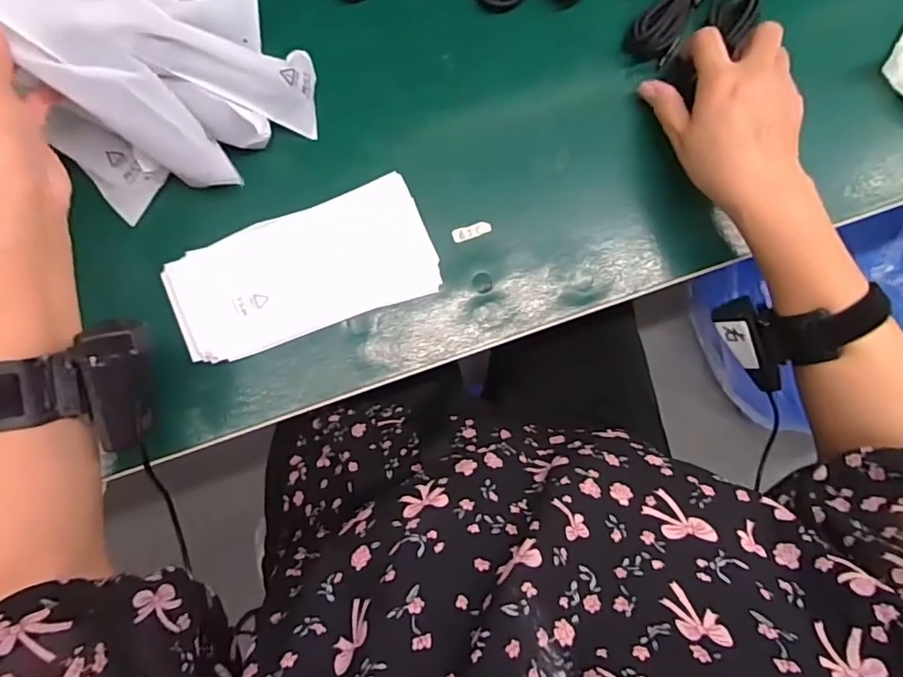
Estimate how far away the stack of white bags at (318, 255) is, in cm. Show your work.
Edges: (178, 323), (427, 228)
Actual size ≈ 19.1 cm
Size in the image = √((427 - 178)² + (323 - 228)²) = 267 px
Focal length ≈ 560 px
Distance from the camera = focal length × actual size / size in the image = 560 × 19.1 / 267 = 40.1 cm
